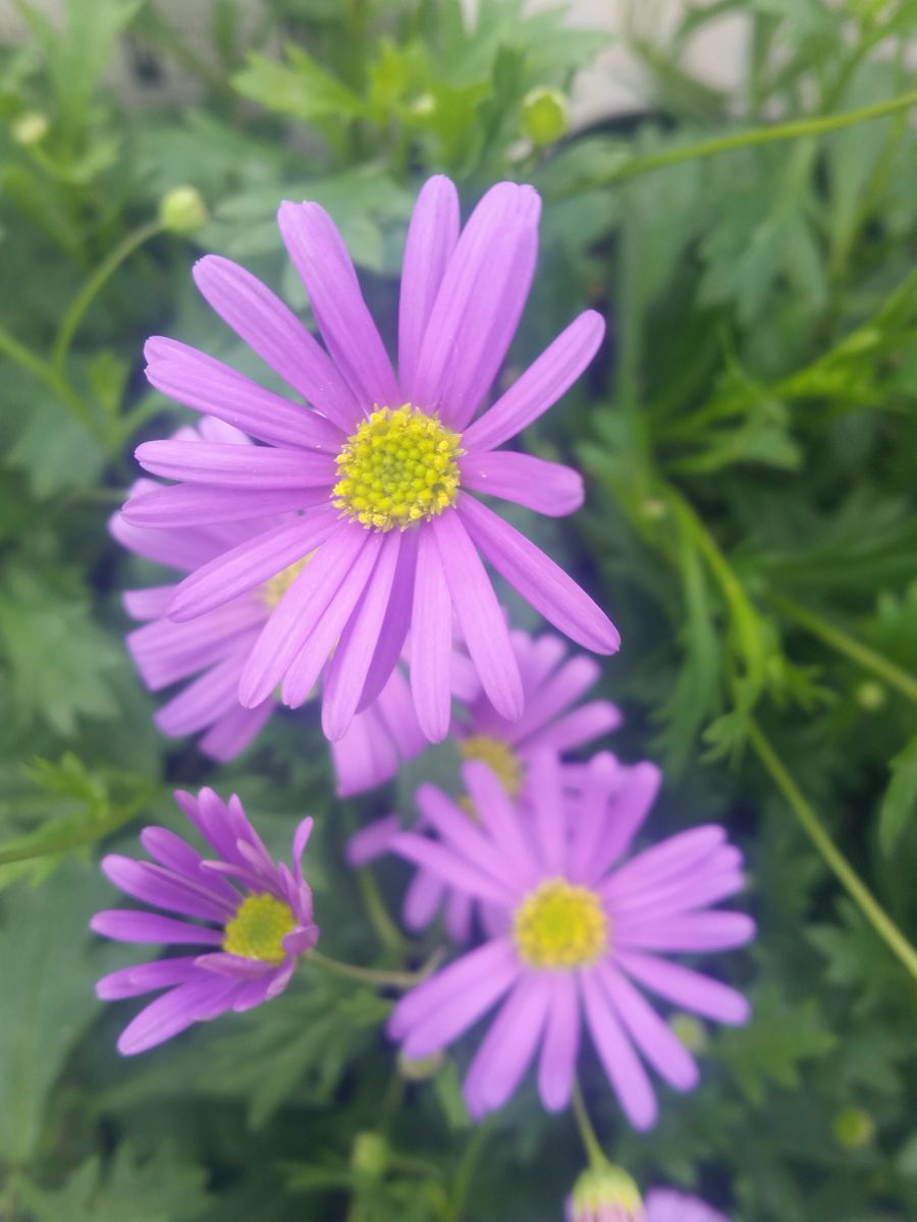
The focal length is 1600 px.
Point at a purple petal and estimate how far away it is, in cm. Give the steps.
Pixel: (478, 304)
Edges: (441, 417), (520, 187)
Size in the image = sqrt((520 - 441)^2 + (417 - 187)^2) = 243 px
Real size ≈ 1.4 cm
Distance = focal length * real size / size in the image = 1600 * 1.4 / 243 = 9.2 cm
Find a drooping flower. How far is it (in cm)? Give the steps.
Pixel: (378, 460)
Edges: (338, 734), (436, 177)
Size in the image = sqrt((436 - 338)^2 + (734 - 177)^2) = 566 px
Real size ≈ 3.3 cm
Distance = focal length * real size / size in the image = 1600 * 3.3 / 566 = 9.3 cm
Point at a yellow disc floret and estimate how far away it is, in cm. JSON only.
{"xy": [397, 469], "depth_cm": 9.9}
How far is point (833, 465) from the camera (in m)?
0.140
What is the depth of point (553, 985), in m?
0.124
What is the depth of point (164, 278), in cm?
13.7
